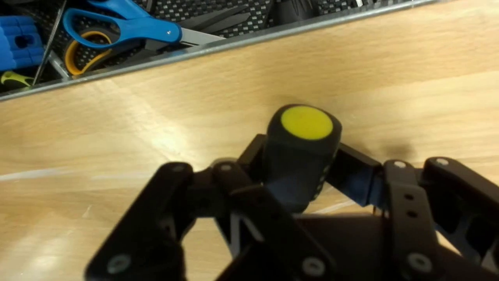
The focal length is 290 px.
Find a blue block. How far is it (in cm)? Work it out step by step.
Location: (13, 50)
Edge pixels: (22, 15), (22, 68)
Apparent size = 68 - 15 = 53 px
Actual size: about 5.1 cm
Depth = focal length * actual size / apparent size = 290 * 5.1 / 53 = 27.9 cm
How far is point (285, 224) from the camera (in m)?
0.080
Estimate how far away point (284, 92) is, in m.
0.149
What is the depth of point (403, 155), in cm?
15.0
